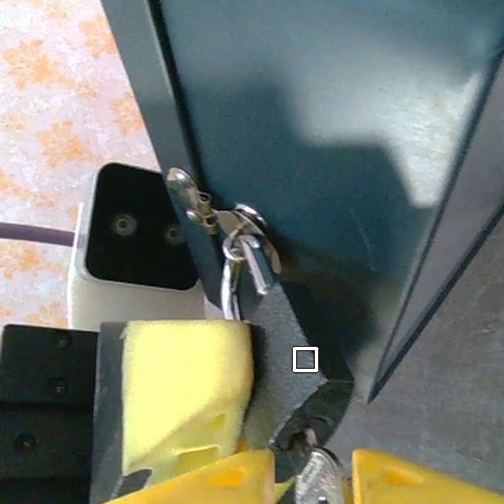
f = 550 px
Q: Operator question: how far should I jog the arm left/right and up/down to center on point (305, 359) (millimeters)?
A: The move is 2 millimetres left and 14 millimetres up.
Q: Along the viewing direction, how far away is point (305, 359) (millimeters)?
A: That's 101 millimetres.
